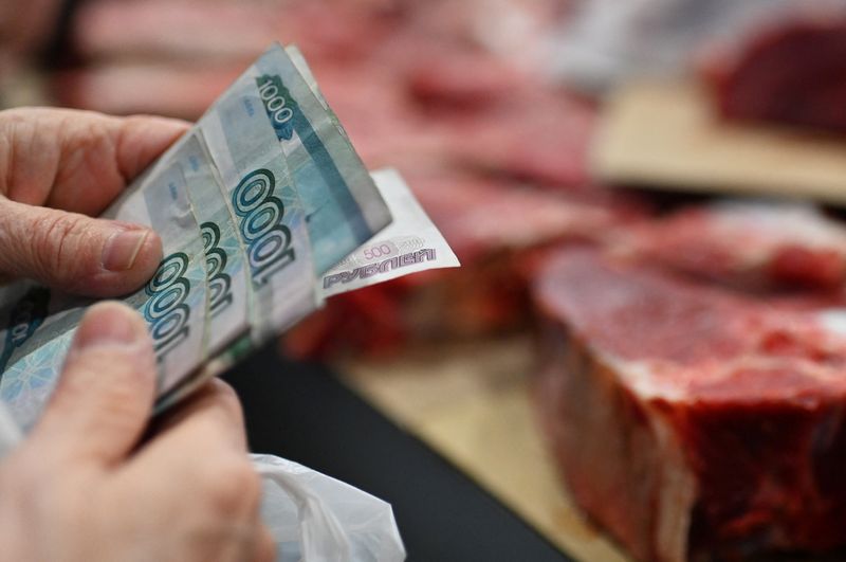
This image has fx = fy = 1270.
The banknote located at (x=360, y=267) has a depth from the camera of 40.6 cm.
